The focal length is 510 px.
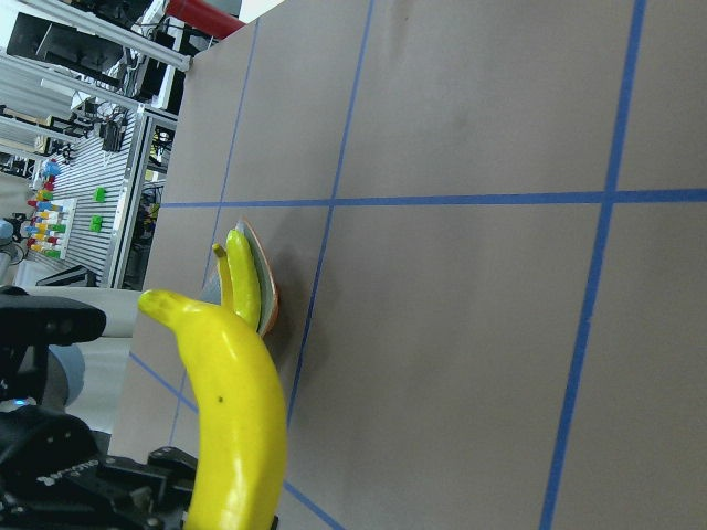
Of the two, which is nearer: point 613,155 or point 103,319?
point 103,319

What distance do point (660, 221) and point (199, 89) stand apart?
1167 millimetres

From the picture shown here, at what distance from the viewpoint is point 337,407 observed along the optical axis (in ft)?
2.141

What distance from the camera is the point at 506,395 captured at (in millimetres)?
469

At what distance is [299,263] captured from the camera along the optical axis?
0.780 meters

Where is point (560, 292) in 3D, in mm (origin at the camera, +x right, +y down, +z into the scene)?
(180, 25, 445)

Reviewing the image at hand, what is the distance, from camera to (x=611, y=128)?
0.434 metres

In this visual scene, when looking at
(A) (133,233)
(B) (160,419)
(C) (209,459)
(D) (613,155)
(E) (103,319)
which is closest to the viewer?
(C) (209,459)

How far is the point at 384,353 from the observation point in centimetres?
60.2

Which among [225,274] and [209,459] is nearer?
[209,459]

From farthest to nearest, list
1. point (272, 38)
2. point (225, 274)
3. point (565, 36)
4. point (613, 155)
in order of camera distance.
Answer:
point (272, 38)
point (225, 274)
point (565, 36)
point (613, 155)

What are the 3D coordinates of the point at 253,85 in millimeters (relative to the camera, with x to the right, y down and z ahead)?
(-203, -360, 1030)

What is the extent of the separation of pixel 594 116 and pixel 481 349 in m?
0.236

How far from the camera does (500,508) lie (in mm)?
453

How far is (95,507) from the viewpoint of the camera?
0.257 m

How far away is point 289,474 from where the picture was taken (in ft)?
2.332

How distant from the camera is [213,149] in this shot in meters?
1.137

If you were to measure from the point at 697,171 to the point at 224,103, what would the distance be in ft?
3.190

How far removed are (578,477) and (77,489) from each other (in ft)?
1.171

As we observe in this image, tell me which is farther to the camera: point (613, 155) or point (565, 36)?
point (565, 36)

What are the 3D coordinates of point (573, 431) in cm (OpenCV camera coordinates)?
(18.0, 13.7, 41.6)

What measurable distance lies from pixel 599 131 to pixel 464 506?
364 mm

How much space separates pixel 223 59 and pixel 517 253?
958 millimetres
